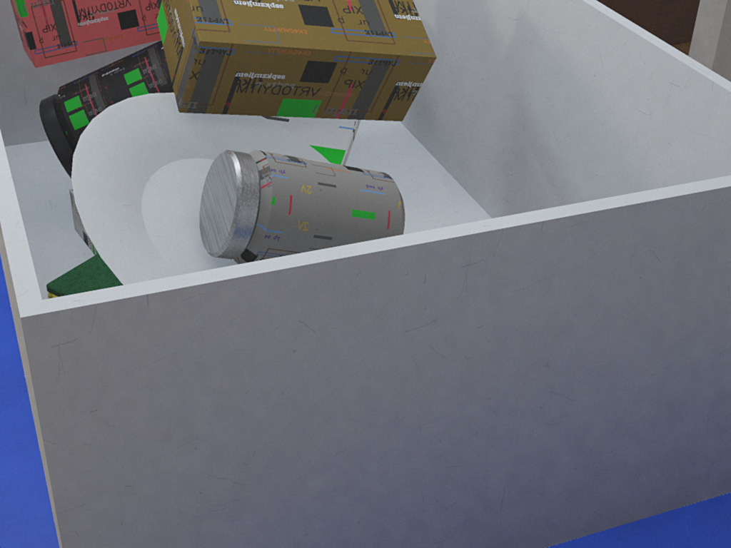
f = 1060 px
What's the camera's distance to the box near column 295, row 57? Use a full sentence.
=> The box near column 295, row 57 appears at a camera distance of 694 mm.
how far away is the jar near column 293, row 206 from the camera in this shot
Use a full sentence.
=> The jar near column 293, row 206 lies at roughly 621 mm from the camera.
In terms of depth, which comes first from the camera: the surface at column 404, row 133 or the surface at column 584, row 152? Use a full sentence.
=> Weighing the surface at column 404, row 133 against the surface at column 584, row 152 for camera distance, the nearer is the surface at column 584, row 152.
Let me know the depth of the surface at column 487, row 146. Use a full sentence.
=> In camera coordinates, the surface at column 487, row 146 has a depth of 875 mm.
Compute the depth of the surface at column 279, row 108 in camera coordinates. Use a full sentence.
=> The camera's distance to the surface at column 279, row 108 comes out to 732 mm.
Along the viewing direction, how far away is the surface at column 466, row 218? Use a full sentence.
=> Along the camera's viewing axis, the surface at column 466, row 218 is 890 mm out.
